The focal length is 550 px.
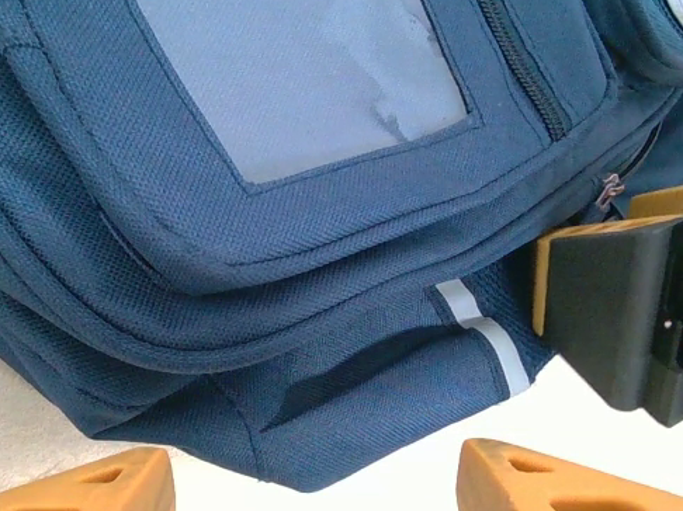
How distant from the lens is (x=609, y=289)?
16.6 centimetres

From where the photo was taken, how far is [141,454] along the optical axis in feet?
0.27

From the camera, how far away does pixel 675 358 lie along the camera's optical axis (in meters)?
0.16

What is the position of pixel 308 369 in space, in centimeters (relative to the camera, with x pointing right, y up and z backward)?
(-1.0, -3.4, -16.4)

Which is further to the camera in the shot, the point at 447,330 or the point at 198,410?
the point at 447,330

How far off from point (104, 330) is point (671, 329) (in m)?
0.15

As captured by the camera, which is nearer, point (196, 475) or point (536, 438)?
point (196, 475)

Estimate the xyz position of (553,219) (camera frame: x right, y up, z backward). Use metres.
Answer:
(0.071, 0.012, -0.188)

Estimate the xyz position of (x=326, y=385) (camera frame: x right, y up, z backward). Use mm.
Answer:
(-5, -39, -165)

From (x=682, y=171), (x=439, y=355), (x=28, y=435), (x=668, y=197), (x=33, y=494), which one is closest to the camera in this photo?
(x=33, y=494)

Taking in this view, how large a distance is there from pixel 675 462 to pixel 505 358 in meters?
0.16

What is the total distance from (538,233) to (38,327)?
152mm

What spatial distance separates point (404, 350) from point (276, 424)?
5.1cm

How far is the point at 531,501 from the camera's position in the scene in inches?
2.76

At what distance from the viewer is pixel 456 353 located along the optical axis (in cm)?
18.2

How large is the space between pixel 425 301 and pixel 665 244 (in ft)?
0.24

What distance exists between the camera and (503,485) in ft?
0.24

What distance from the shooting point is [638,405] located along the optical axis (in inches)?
6.78

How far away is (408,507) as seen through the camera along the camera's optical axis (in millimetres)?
197

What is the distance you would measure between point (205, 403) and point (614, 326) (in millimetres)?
121

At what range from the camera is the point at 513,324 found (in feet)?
0.65

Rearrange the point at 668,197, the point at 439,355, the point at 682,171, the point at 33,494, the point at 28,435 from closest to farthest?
the point at 33,494, the point at 28,435, the point at 439,355, the point at 668,197, the point at 682,171

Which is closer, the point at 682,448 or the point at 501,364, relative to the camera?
the point at 501,364
